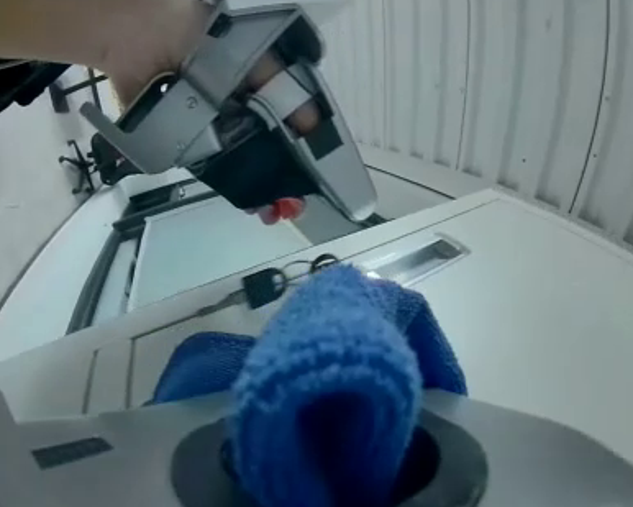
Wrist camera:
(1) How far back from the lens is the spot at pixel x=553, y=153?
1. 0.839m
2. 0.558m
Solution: 1. 0.839m
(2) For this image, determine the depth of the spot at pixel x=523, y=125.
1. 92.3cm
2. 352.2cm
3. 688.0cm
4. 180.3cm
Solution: 1. 92.3cm
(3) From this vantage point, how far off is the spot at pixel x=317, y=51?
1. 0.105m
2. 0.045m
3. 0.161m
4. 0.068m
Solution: 1. 0.105m
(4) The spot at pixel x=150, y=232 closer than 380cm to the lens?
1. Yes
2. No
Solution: 1. Yes
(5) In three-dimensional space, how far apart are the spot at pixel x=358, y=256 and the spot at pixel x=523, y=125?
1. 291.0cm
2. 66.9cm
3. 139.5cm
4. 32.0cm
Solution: 3. 139.5cm
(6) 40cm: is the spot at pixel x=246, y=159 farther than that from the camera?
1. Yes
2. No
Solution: 2. No
